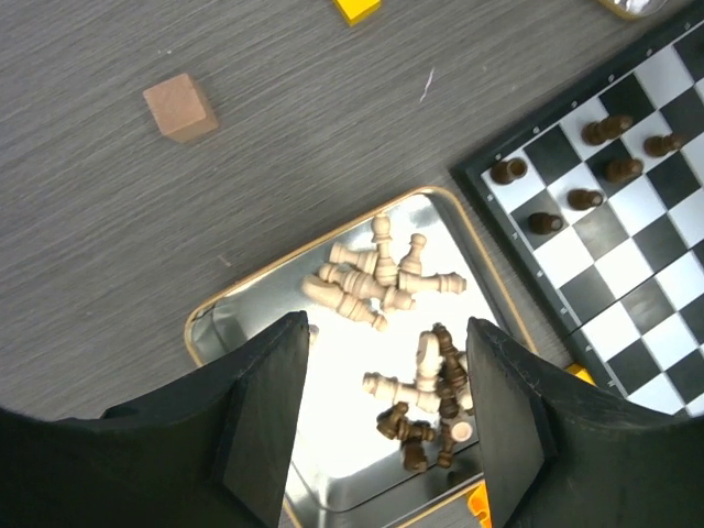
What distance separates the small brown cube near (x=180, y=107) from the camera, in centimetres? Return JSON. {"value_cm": 30.5}
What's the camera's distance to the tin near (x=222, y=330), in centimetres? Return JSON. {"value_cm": 34.2}
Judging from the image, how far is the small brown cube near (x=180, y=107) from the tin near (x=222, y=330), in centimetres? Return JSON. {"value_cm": 14.9}
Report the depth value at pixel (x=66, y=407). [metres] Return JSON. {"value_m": 0.351}
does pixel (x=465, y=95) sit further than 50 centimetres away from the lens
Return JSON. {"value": false}
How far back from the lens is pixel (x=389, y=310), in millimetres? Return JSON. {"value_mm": 325}
